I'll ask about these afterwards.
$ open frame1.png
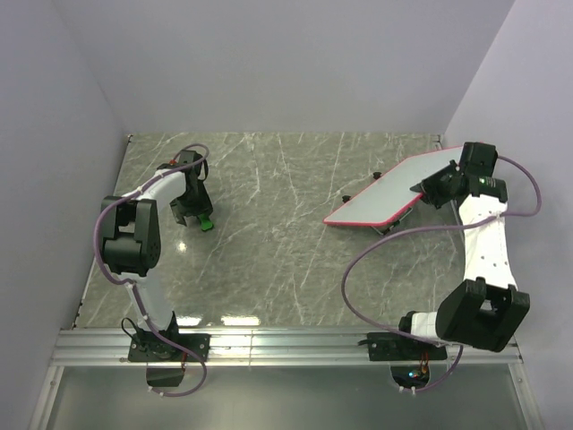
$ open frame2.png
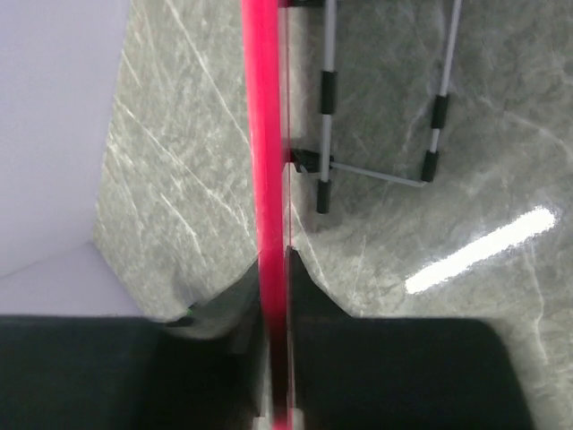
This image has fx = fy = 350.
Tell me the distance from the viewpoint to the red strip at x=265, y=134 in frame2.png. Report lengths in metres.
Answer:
0.068
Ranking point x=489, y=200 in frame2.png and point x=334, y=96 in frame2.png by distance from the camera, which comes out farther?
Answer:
point x=334, y=96 in frame2.png
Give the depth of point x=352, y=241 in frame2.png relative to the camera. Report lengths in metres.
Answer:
0.394
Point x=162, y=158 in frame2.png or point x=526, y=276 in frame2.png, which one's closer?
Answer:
point x=526, y=276 in frame2.png
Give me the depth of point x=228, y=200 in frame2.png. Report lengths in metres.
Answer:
0.508
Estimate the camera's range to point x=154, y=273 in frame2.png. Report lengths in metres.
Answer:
0.783
